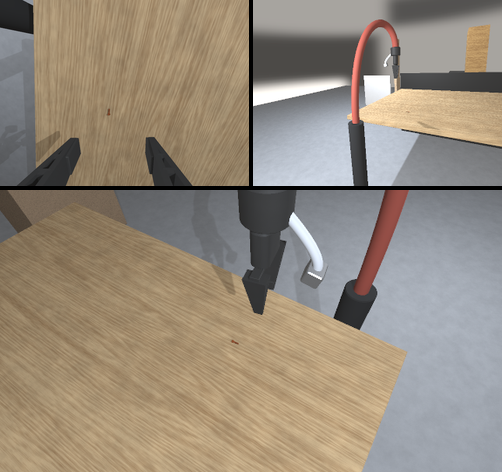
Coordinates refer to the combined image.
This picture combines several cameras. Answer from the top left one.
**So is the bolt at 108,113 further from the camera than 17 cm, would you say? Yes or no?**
Yes.

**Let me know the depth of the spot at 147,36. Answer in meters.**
About 0.29 m.

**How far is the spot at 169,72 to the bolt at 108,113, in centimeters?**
About 19 cm.

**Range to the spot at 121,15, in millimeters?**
About 280 mm.

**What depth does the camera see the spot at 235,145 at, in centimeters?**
About 38 cm.

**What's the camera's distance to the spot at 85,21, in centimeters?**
About 28 cm.

